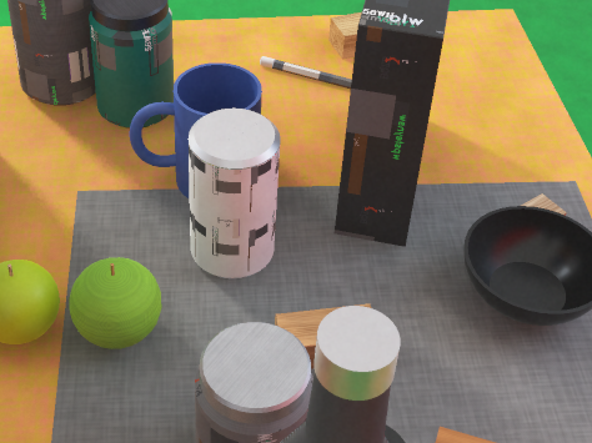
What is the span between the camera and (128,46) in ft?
2.756

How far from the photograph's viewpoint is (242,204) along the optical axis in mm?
728

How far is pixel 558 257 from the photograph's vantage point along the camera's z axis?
0.807 metres

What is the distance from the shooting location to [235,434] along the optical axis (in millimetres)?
607

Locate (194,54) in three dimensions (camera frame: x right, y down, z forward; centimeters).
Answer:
(-10.1, -16.5, 99.6)

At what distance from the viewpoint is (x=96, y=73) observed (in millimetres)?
879

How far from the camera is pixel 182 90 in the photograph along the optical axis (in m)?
0.819

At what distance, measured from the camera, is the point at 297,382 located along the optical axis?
609mm

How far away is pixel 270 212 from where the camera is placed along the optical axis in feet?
2.479

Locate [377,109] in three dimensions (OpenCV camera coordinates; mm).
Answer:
(59, -81, 732)

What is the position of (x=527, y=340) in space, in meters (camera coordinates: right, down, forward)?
(0.171, 0.087, 0.763)

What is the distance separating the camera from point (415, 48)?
690mm
